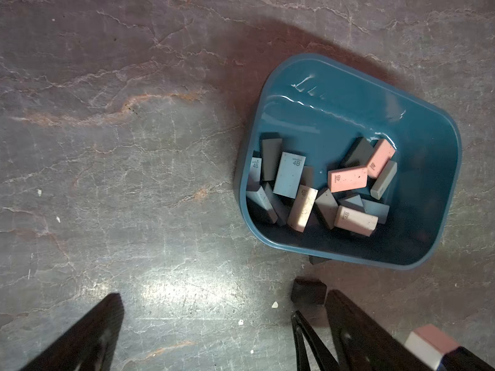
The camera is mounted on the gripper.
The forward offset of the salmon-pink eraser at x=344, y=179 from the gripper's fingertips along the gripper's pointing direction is 17 centimeters.
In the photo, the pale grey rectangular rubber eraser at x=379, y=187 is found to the right of the gripper.
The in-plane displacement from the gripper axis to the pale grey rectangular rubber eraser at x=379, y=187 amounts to 20 centimeters to the right and 4 centimeters down.
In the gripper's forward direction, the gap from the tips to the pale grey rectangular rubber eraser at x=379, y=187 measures 17 centimeters.
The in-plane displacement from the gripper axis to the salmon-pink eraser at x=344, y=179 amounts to 15 centimeters to the right and 2 centimeters down.
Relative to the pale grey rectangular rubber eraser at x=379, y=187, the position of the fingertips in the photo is lower.
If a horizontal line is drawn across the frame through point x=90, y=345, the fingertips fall above it.
